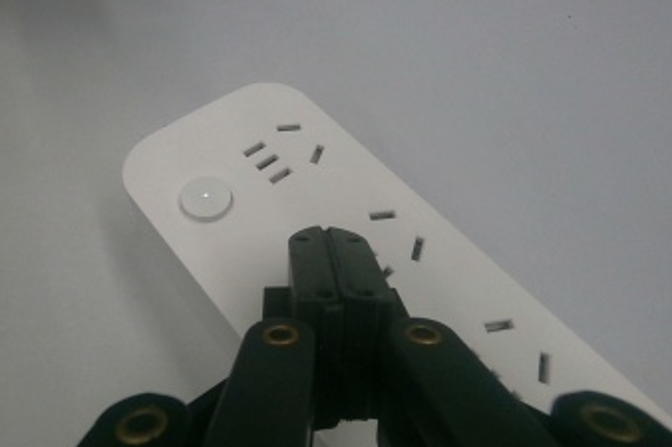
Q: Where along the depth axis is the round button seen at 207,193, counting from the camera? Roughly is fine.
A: 0.13 meters
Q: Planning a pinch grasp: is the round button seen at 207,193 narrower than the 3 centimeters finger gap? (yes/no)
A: yes
